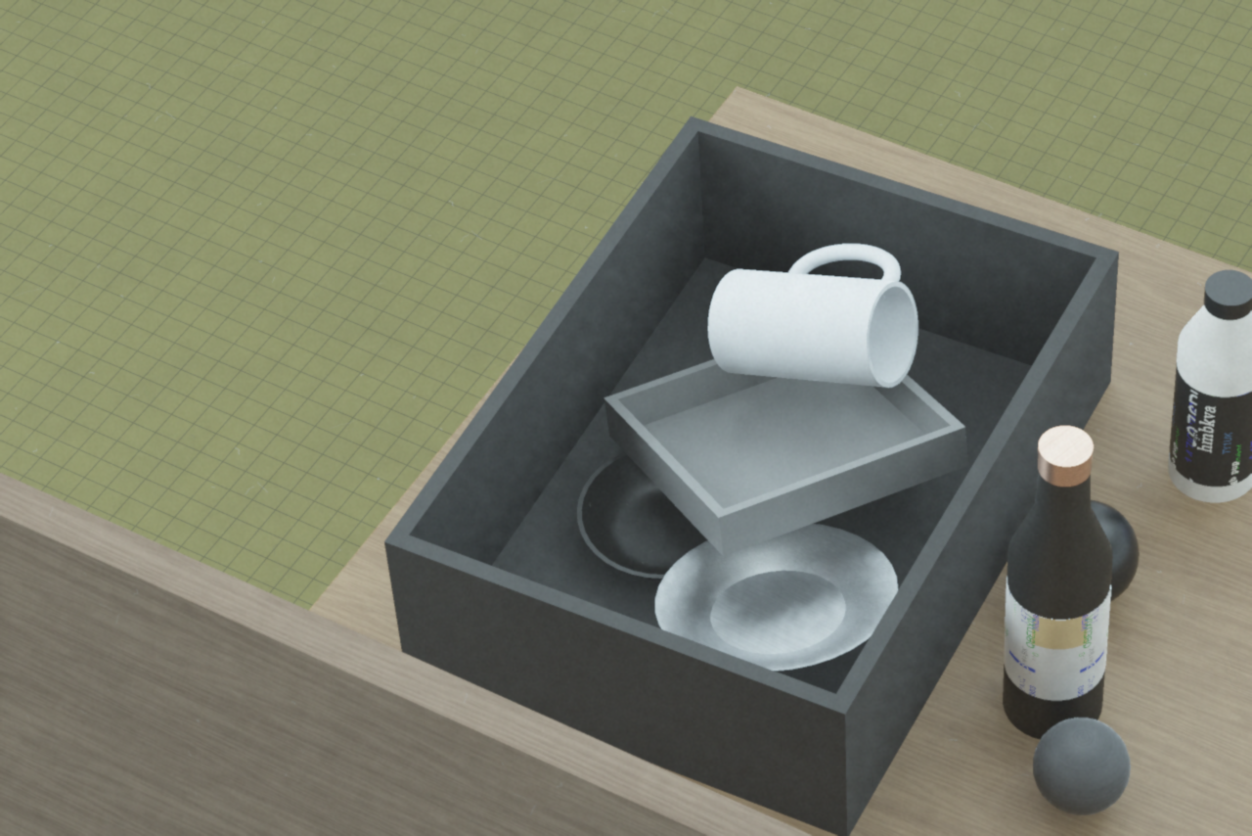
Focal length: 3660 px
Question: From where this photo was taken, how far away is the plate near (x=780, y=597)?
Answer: 223 centimetres

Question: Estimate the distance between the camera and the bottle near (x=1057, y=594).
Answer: 208 centimetres

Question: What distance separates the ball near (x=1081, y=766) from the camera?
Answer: 210 centimetres

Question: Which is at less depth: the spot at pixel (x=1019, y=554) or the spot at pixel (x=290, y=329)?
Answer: the spot at pixel (x=1019, y=554)

